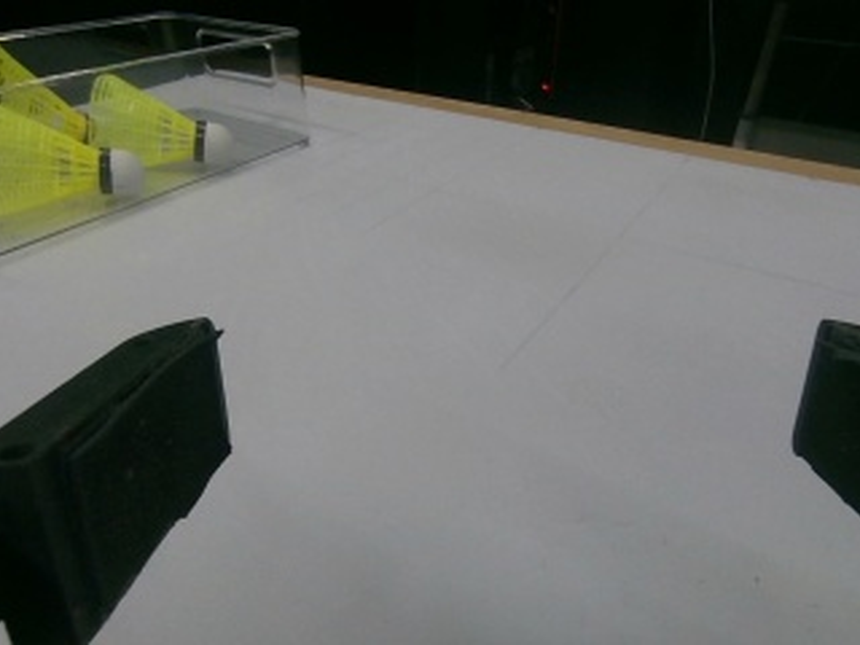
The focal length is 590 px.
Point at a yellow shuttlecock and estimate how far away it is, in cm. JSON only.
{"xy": [141, 127], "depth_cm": 32.0}
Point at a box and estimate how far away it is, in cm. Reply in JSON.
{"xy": [213, 65], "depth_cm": 34.4}
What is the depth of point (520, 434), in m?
0.194
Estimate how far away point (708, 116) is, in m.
1.398
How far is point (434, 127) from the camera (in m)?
0.459
